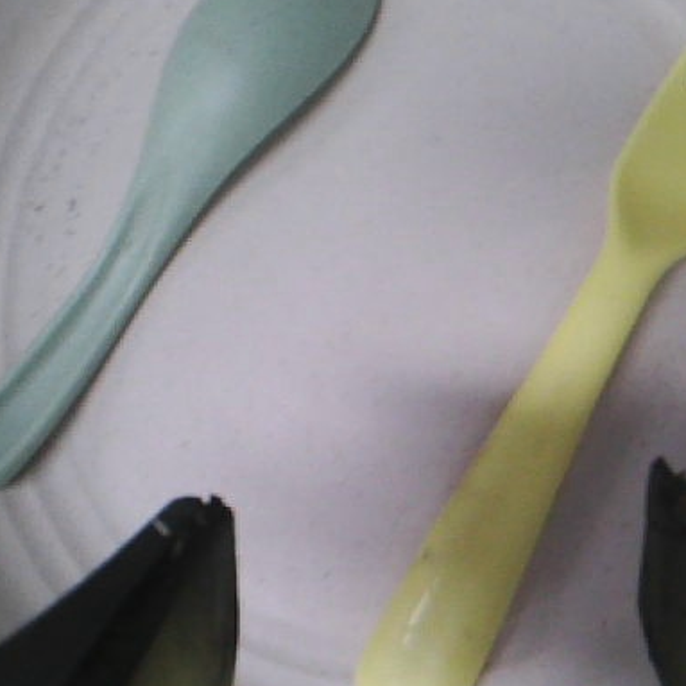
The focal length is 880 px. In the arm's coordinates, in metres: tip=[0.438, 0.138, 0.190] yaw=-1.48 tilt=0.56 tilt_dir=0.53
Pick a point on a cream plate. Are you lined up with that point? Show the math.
Cream plate: pixel (316, 369)
Where the gripper would land: (508, 521)
Gap right in the image ≈ -0.041 m
Gap up in the image ≈ 0.031 m
Image right, in the arm's axes = (cos(yaw), sin(yaw)) = (cos(-1.48), sin(-1.48)) = (0.091, -0.996)
Image up, in the arm's axes = (-sin(yaw), cos(yaw)) = (0.996, 0.091)
Move = gap right × image right + gap up × image up = -0.041 × (0.091, -0.996) + 0.031 × (0.996, 0.091) = (0.027, 0.044) m
Goal = tip + move = (0.438, 0.138) + (0.027, 0.044) = (0.465, 0.182) m
Length of the move = √(0.027² + 0.044²) = 0.052 m
Lined up (within 0.02 m)? 0.052 ≥ 0.02, so no
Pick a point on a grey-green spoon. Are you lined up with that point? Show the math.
Grey-green spoon: pixel (280, 22)
Where the gripper would land: (508, 521)
Gap right in the image ≈ -0.042 m
Gap up in the image ≈ 0.101 m
Image right, in the arm's axes = (cos(yaw), sin(yaw)) = (cos(-1.48), sin(-1.48)) = (0.091, -0.996)
Image up, in the arm's axes = (-sin(yaw), cos(yaw)) = (0.996, 0.091)
Move = gap right × image right + gap up × image up = -0.042 × (0.091, -0.996) + 0.101 × (0.996, 0.091) = (0.097, 0.051) m
Goal = tip + move = (0.438, 0.138) + (0.097, 0.051) = (0.535, 0.189) m
Length of the move = √(0.097² + 0.051²) = 0.110 m
Lined up (within 0.02 m)? 0.110 ≥ 0.02, so no
